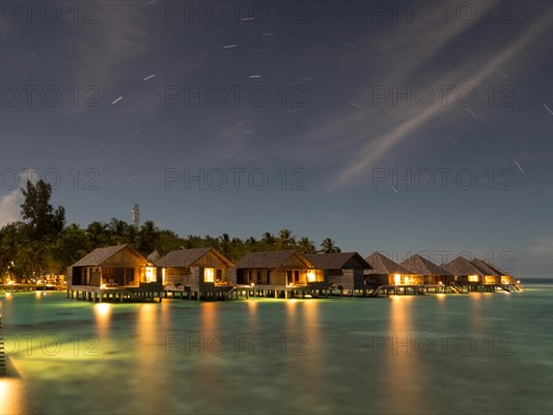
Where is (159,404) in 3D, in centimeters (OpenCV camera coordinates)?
(-307, 515, 1386)

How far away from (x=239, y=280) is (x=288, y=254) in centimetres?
841

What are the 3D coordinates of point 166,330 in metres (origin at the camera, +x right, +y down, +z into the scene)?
(-6.13, 6.86, 29.48)

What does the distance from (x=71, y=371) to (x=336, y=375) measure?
871cm

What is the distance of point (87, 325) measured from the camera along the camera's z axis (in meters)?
32.0

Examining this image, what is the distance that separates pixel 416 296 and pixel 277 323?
4446 cm

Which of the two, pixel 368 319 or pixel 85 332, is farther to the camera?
pixel 368 319

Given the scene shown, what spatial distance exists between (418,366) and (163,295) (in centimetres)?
5060

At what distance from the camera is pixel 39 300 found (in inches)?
2272

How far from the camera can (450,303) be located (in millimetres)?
57858

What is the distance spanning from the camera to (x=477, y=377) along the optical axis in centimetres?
1783

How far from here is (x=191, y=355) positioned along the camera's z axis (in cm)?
2109

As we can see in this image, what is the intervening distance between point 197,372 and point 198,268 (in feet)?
132

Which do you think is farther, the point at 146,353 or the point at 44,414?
the point at 146,353

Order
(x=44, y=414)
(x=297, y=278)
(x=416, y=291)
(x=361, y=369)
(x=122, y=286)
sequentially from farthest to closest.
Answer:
(x=416, y=291) > (x=297, y=278) > (x=122, y=286) > (x=361, y=369) > (x=44, y=414)

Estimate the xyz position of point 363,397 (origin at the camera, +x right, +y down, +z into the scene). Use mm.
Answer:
(2440, 5342, 14944)

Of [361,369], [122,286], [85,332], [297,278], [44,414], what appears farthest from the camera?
[297,278]

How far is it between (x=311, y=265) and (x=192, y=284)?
49.3ft

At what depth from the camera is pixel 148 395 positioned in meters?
14.7

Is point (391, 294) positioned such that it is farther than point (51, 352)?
Yes

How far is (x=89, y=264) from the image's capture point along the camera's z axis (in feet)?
180

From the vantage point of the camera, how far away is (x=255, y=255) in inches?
2626

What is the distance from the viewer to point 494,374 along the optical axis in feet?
61.0
